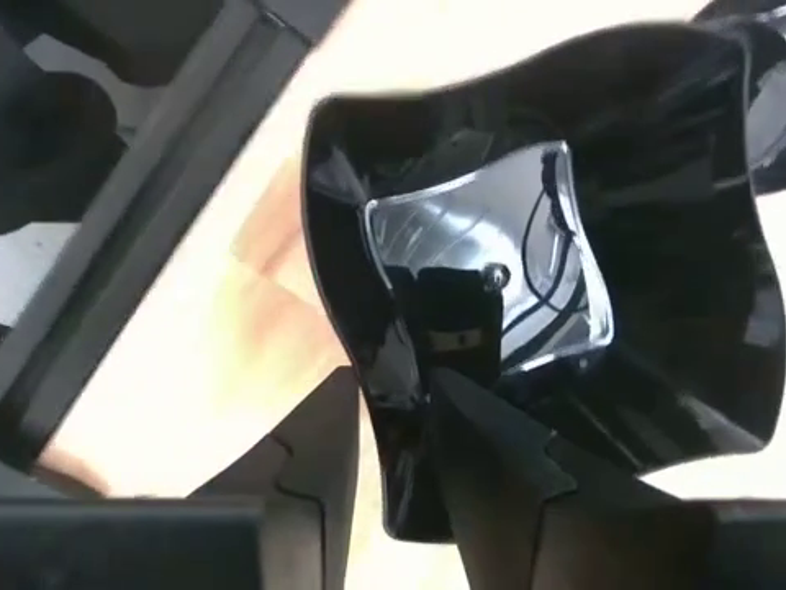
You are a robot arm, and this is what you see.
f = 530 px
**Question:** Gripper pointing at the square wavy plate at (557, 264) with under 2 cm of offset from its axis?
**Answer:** nope

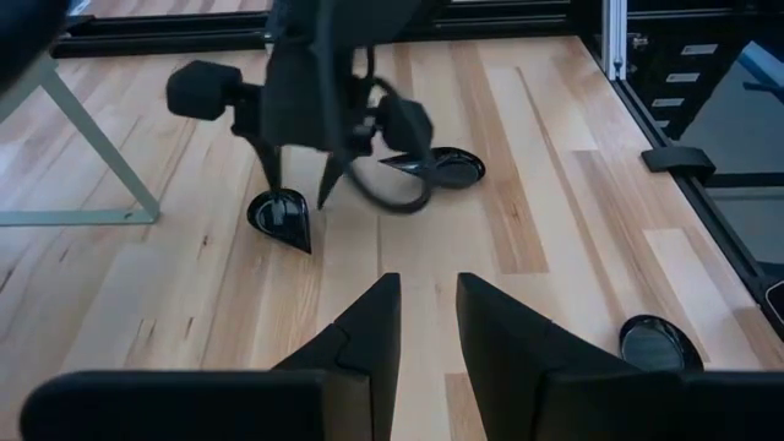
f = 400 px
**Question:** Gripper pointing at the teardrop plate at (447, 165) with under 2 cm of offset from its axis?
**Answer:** nope

